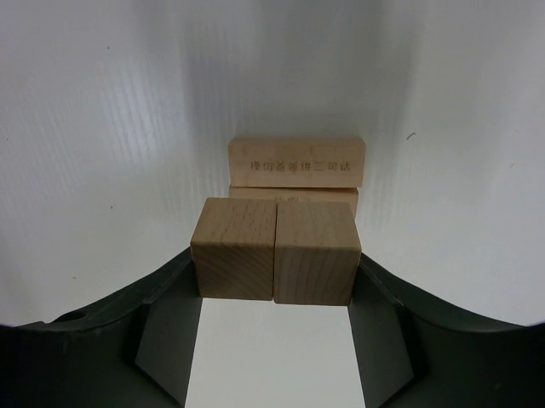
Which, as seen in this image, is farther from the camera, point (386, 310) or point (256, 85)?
point (256, 85)

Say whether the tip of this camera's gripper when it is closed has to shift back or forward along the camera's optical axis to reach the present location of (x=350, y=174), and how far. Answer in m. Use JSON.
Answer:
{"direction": "forward", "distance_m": 0.035}

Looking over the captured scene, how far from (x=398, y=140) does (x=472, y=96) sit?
0.04 m

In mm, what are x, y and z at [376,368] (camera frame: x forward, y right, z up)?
(99, 29, -48)

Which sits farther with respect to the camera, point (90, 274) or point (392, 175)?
point (90, 274)

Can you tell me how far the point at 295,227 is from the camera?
12.4cm

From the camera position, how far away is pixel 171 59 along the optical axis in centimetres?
17.5

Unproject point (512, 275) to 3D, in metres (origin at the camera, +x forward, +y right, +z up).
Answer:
(0.226, 0.159, -0.046)

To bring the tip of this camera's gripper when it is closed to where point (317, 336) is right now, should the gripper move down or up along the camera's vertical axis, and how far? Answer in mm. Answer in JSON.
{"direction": "down", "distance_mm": 79}

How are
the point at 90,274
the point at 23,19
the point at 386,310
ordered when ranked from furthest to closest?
the point at 90,274 → the point at 23,19 → the point at 386,310

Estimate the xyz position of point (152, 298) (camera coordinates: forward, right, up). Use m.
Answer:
(0.088, -0.034, -0.024)

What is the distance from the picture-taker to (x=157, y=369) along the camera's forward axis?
0.09 metres

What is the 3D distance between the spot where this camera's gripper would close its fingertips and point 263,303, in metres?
0.11

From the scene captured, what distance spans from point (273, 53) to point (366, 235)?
4.86 inches

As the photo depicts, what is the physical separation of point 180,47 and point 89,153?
8.7 cm

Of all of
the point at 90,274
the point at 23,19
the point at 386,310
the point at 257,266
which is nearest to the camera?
the point at 386,310

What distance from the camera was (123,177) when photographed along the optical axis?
20.9 cm

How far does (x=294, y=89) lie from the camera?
0.585 ft

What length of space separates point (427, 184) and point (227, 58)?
5.29 inches

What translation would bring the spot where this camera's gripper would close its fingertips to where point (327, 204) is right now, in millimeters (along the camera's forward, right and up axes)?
(-12, 23, 23)

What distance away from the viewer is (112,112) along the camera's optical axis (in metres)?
0.19

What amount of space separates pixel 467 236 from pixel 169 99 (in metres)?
0.20

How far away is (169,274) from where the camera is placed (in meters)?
0.11

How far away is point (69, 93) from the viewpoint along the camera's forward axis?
187mm

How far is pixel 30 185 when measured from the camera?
21.7 centimetres

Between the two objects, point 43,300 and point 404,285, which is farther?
point 43,300

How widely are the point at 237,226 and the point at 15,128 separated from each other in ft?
0.56
